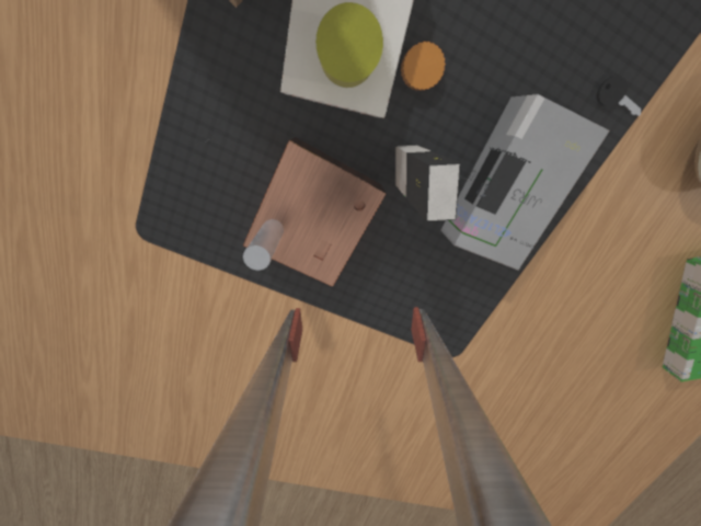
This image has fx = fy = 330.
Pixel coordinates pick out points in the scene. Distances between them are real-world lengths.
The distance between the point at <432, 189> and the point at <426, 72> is 0.12 m.
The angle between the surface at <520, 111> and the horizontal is 90°.
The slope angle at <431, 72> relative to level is 0°.
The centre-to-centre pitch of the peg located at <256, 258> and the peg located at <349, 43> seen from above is 0.13 m.
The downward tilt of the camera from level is 66°.
